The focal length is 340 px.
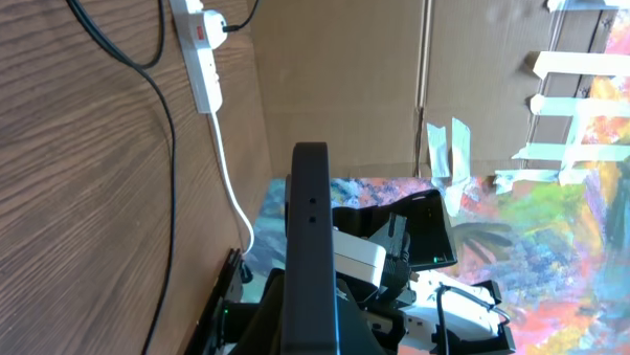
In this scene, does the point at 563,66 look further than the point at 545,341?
No

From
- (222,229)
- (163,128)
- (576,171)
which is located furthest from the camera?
(576,171)

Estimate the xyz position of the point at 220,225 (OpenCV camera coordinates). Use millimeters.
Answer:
(-175, 89, 629)

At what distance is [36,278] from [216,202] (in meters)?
0.356

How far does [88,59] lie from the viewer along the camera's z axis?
319mm

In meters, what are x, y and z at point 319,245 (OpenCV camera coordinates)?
(0.001, 0.016, 0.081)

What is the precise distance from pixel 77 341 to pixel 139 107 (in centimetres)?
24.7

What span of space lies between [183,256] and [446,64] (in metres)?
0.757

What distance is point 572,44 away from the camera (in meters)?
0.812

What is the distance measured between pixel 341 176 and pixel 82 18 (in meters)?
0.803

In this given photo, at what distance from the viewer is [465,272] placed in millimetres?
1197

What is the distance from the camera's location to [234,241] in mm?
703

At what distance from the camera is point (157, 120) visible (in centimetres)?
43.2

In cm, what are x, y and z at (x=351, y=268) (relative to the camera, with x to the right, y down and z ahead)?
(2.0, 5.0, 18.8)

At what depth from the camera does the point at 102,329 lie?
0.330 metres

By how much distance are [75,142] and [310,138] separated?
28.28 inches

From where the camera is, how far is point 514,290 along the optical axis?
1.222 m

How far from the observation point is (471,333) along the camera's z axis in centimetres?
43.3

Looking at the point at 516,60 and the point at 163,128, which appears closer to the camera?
the point at 163,128

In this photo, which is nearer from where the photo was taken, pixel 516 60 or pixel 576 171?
pixel 516 60

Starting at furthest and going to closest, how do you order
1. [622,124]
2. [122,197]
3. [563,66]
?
[622,124]
[563,66]
[122,197]

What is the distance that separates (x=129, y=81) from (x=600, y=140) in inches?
44.66

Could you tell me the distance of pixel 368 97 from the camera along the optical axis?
0.919 m
